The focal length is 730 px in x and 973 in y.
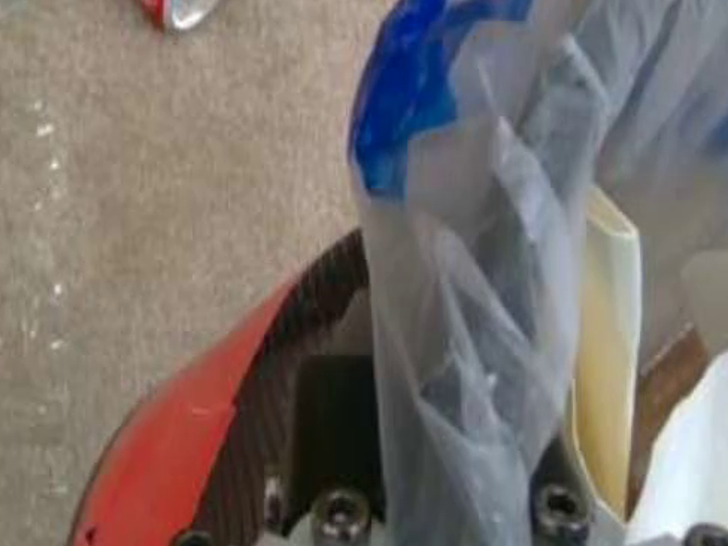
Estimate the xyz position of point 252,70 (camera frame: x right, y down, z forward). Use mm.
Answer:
(-87, -118, 577)

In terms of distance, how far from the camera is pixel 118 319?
1.516 feet

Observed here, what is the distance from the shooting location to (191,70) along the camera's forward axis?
0.550 meters

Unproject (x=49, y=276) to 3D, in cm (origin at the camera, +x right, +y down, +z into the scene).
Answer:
(-19.7, 0.2, 45.0)

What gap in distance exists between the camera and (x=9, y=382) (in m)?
0.419

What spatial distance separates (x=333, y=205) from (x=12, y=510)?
28.4 centimetres

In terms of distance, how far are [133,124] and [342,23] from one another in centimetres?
20.8

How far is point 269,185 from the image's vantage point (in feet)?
1.807

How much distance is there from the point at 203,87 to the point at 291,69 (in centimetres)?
7.9

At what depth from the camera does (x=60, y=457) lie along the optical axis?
0.419m

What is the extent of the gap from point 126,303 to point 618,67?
397mm

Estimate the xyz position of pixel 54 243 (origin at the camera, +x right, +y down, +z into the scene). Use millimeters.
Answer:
(-197, -14, 458)

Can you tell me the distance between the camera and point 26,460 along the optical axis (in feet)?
1.344

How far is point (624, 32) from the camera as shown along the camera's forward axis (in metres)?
0.127

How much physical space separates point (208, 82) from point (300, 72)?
0.082 m

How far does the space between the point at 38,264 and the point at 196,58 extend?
6.91 inches

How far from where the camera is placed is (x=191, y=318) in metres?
0.487

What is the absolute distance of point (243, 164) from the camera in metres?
0.546
